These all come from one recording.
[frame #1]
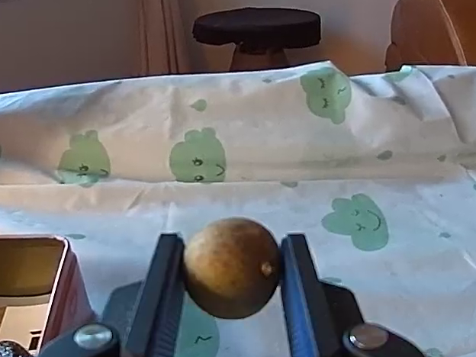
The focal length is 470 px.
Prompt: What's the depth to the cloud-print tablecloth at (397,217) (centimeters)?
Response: 30.3

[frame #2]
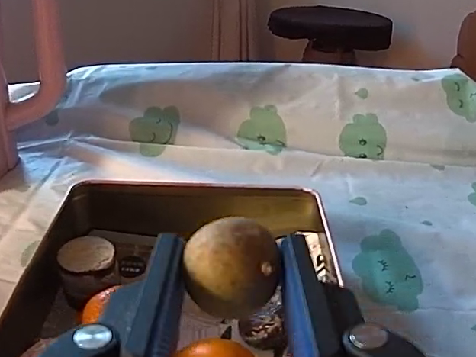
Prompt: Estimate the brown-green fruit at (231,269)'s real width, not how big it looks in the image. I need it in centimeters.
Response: 2.2

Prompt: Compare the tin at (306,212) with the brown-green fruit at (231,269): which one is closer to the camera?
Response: brown-green fruit

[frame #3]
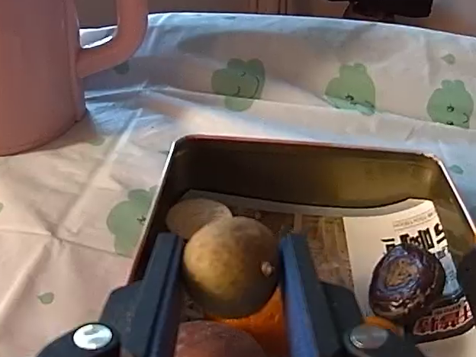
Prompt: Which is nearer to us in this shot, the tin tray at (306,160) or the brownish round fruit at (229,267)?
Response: brownish round fruit

